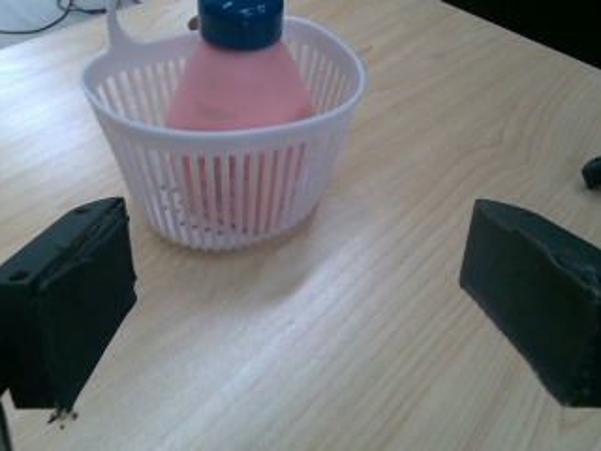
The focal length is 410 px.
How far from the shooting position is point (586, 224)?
0.296 meters

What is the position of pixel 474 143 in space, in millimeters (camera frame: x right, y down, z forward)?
(138, -65, 335)

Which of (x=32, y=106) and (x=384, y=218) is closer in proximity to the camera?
(x=384, y=218)

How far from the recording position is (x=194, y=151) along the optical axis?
0.574 ft

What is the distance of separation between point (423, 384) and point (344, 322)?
0.050m

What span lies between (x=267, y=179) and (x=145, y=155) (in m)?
0.059

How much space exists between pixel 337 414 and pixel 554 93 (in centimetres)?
35.9

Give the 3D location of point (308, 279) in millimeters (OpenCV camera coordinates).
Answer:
(5, 32, 244)

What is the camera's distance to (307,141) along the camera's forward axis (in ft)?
0.631

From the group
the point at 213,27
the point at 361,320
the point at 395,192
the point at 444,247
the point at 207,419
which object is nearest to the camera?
the point at 213,27

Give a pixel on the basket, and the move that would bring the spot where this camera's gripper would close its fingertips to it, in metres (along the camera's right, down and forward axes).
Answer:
[250, 183], offset (-0.027, -0.023, 0.086)

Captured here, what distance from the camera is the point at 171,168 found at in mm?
188

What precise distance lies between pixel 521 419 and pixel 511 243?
6.63 inches

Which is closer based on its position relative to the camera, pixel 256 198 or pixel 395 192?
pixel 256 198

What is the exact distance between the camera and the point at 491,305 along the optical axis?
94mm

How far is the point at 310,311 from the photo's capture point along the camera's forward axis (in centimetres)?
23.1

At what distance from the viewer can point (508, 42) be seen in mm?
442

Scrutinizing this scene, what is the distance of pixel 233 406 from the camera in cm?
19.6
